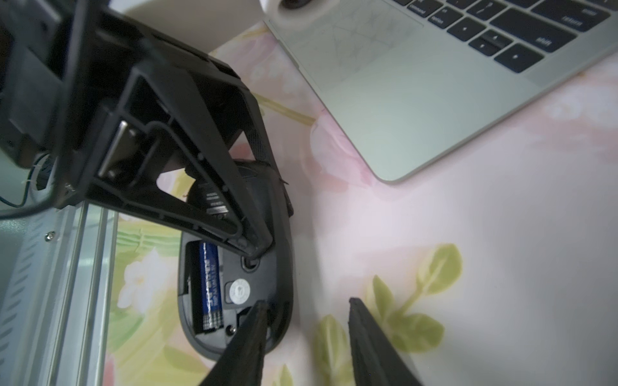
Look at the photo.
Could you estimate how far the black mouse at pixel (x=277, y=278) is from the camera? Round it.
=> Approx. 10cm
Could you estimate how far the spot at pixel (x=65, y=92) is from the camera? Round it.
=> Approx. 7cm
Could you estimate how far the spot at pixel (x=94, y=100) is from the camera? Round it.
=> Approx. 8cm
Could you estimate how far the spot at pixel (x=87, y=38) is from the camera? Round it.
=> Approx. 7cm
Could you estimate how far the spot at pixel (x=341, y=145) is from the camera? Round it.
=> Approx. 15cm
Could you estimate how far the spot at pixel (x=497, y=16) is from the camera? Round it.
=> Approx. 14cm
